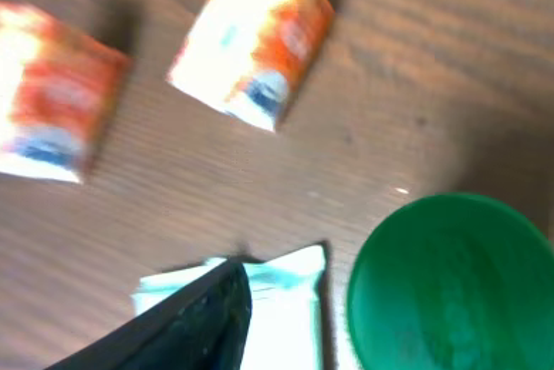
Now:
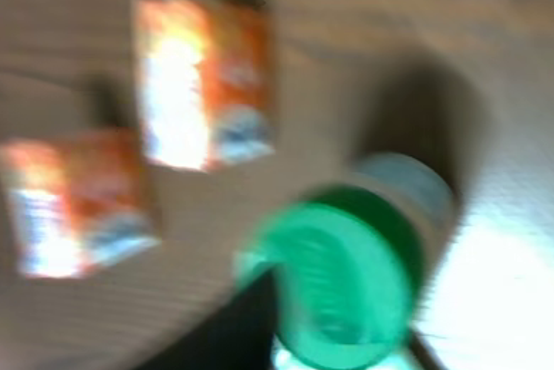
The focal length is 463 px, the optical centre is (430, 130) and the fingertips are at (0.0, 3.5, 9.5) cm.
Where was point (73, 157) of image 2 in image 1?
[63, 44]
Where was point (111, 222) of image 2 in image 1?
[54, 135]
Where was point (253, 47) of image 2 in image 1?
[317, 32]
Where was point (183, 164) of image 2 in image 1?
[196, 95]
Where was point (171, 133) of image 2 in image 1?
[205, 57]
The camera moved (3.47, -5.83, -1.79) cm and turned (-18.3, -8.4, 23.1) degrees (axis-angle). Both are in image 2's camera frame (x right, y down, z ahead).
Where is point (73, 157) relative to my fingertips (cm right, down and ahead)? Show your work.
Same point in image 1: (63, 44)
Lens distortion: small
With the camera's turn undone = (63, 44) rotated by (18.3, 8.4, -23.1) degrees = (112, 38)
Disparity in y = 38 - 157 = -119 px
Pixels from centre = 38 - 130 = -92 px
Depth = (focal length × move down - pixels from centre × move ahead) / disparity = (463 × (-5.83) - (-92) × (-1.79)) / (-119) = (-2699.29 - 164.68) / (-119) = -2863.97 / (-119) = 24.1 cm
Right of the camera ≈ -18.9 cm
Down from the camera ≈ 1.4 cm
From the fingertips = (right, down, depth) - fingertips = (-18.9, 1.4, 24.1) - (0.0, 3.5, 9.5) = (-18.9, -2.1, 14.6) cm
If I closed now, would that point be between the fingertips? no
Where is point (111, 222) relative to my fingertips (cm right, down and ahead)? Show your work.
Same point in image 1: (54, 135)
Lens distortion: small
With the camera's turn undone = (54, 135) rotated by (18.3, 8.4, -23.1) degrees = (155, 117)
Disparity in y = 117 - 222 = -105 px
Pixels from centre = 117 - 130 = -13 px
Depth = (focal length × move down - pixels from centre × move ahead) / disparity = (463 × (-5.83) - (-13) × (-1.79)) / (-105) = (-2699.29 - 23.27) / (-105) = -2722.56 / (-105) = 25.9 cm
Right of the camera ≈ -18.1 cm
Down from the camera ≈ 5.2 cm
From the fingertips = (right, down, depth) - fingertips = (-18.1, 5.2, 25.9) - (0.0, 3.5, 9.5) = (-18.1, 1.7, 16.4) cm
If I closed now, would that point be between the fingertips? no
